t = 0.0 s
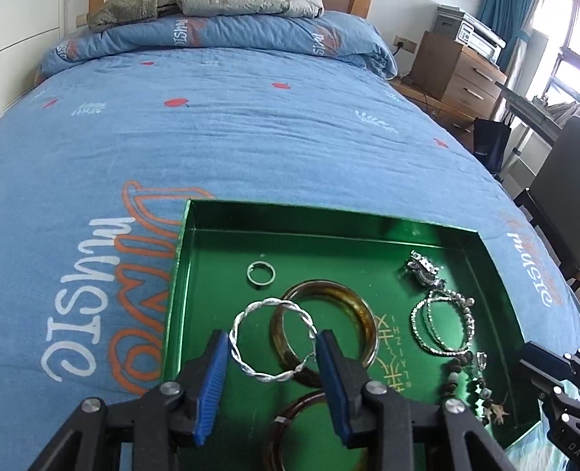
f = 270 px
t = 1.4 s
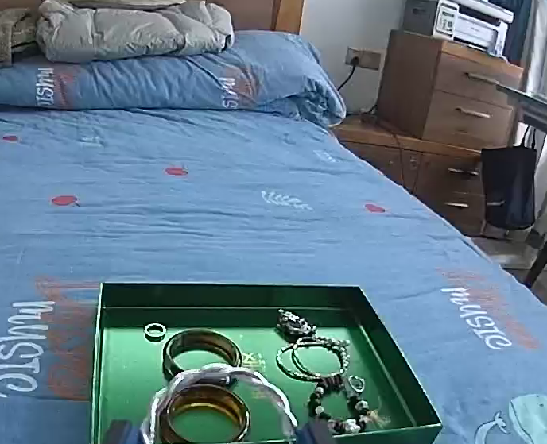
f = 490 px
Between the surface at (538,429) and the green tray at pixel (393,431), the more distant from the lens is the surface at (538,429).
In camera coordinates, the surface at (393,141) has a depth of 189 cm.
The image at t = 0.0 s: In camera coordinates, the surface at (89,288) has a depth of 16 cm.
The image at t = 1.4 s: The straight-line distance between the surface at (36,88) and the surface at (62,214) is 75 cm.
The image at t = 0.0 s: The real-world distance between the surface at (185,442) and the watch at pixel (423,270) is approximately 23 cm.
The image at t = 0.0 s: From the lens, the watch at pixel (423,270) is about 23 cm away.
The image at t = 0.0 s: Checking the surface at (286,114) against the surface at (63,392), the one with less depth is the surface at (63,392).
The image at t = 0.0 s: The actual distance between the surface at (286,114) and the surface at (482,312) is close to 40 cm.
